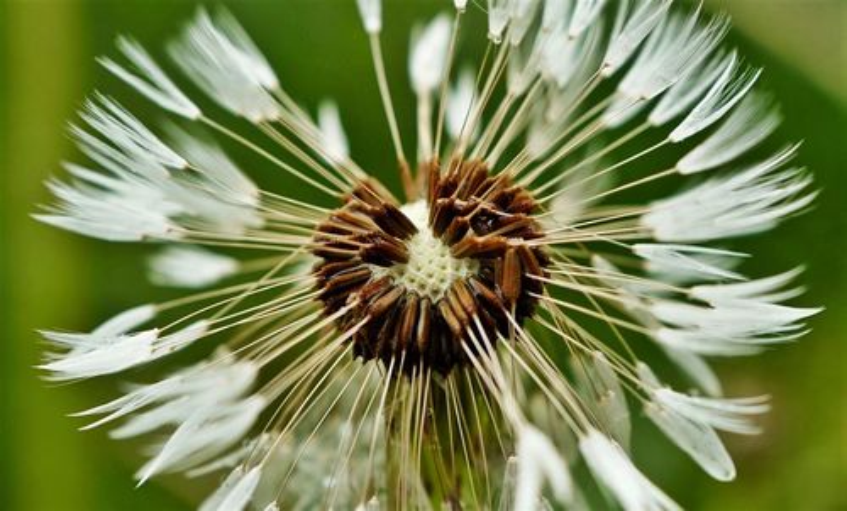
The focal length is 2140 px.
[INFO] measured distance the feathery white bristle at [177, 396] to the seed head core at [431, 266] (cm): 1.5
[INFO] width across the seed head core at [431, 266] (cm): 1.1
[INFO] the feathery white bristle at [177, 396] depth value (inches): 4.3
